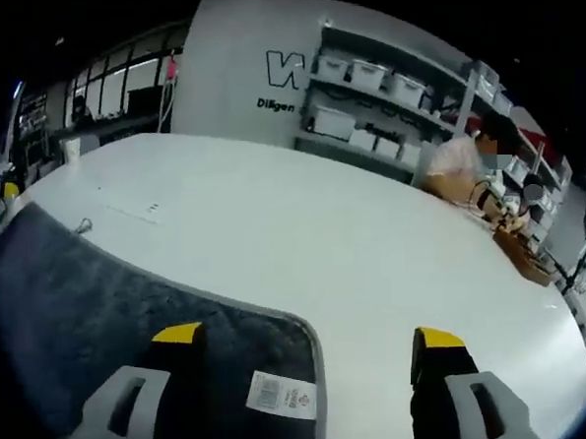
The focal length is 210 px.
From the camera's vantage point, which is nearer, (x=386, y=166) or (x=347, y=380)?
(x=347, y=380)

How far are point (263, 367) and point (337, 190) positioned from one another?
0.429 metres

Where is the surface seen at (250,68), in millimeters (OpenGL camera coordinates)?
(-516, 1795, -1963)

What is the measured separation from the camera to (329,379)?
12.9 cm

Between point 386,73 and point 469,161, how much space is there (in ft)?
4.604

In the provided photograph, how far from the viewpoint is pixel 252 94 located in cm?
213.0

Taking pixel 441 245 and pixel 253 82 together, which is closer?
pixel 441 245

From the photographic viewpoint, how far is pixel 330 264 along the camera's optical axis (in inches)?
10.04

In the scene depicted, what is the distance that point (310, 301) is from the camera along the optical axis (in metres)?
0.199

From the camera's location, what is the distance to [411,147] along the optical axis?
1.829 m

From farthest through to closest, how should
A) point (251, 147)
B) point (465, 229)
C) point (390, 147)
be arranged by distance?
point (390, 147) > point (251, 147) > point (465, 229)

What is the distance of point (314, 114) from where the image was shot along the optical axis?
1907 millimetres

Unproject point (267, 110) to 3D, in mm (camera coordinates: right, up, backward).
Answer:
(-311, 1289, -2223)

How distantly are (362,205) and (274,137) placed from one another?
2.174m

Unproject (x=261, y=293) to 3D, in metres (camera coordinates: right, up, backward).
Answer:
(-0.032, -0.073, -0.196)

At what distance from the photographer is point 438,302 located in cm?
22.2

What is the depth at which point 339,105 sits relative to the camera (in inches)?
82.06

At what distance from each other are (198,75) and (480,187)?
2896 millimetres

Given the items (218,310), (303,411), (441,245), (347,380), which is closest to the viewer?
(303,411)

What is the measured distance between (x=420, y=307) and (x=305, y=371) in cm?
17.2

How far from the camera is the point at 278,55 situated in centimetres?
187.2

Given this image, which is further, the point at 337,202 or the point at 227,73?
the point at 227,73

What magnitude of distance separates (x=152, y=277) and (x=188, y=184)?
24.4cm
